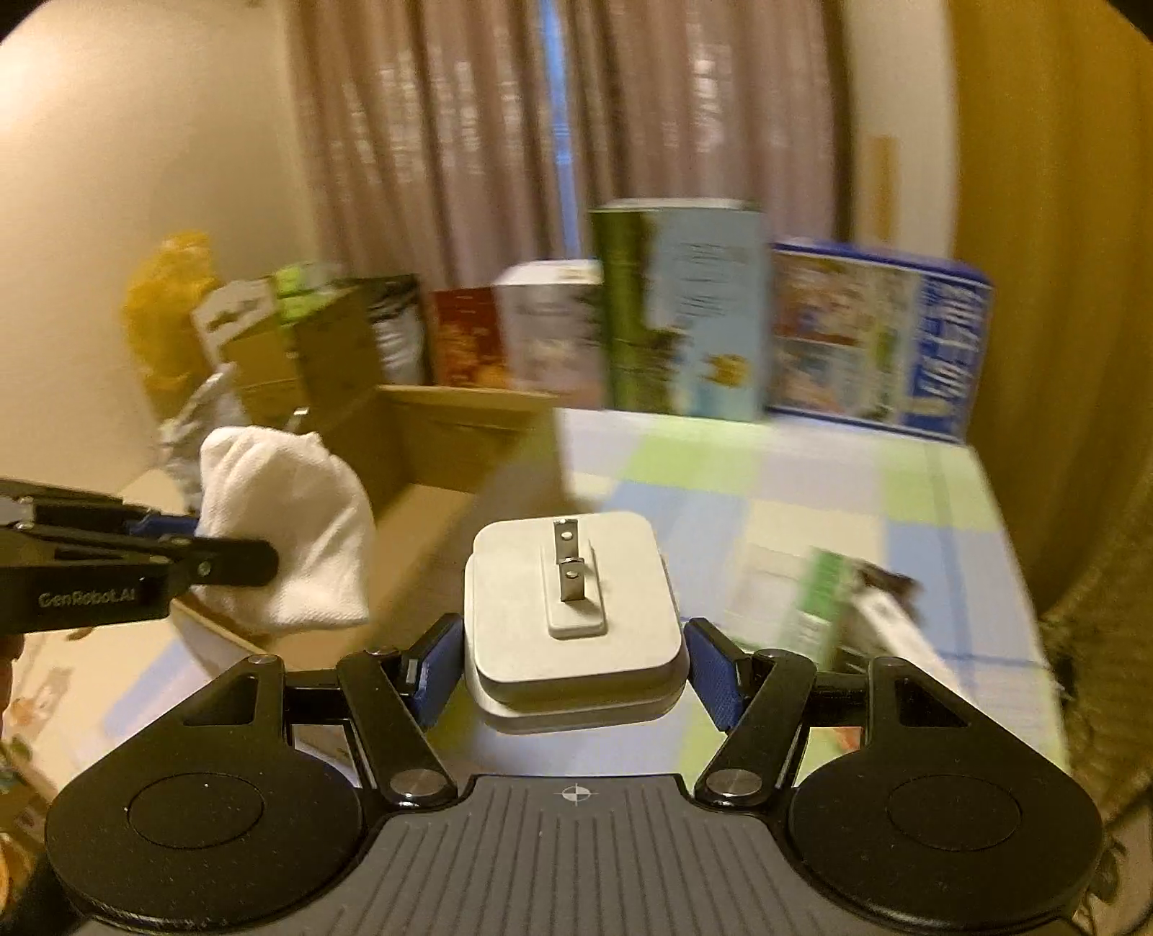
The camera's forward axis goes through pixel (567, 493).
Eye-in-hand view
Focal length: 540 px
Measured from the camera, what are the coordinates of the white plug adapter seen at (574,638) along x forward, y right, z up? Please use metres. 0.122, 0.000, -0.032
